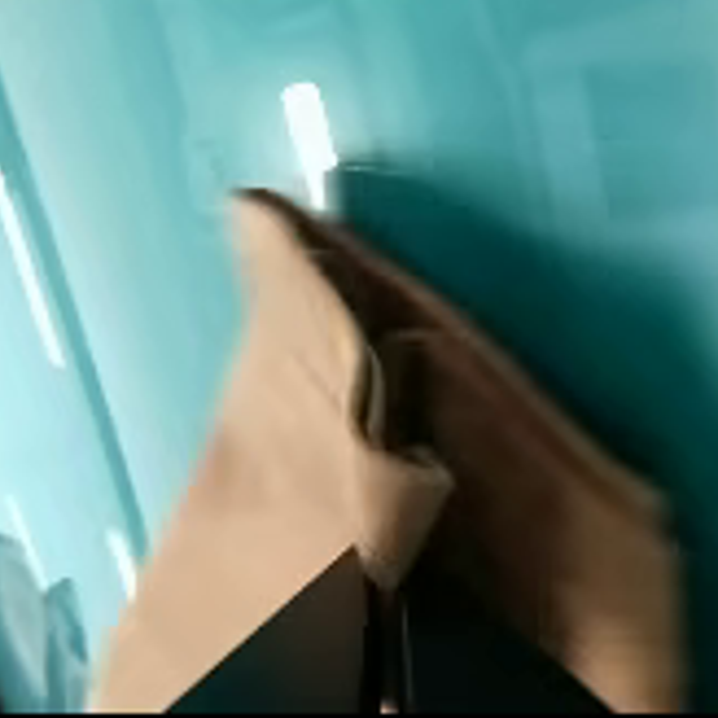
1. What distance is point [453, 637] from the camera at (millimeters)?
146 mm
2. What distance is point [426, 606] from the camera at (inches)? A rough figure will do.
6 in
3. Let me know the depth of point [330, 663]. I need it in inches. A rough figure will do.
5 in
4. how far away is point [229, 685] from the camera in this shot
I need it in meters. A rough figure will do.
0.13 m
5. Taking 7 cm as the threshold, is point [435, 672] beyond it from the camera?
yep
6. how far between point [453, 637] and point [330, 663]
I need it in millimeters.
19 mm
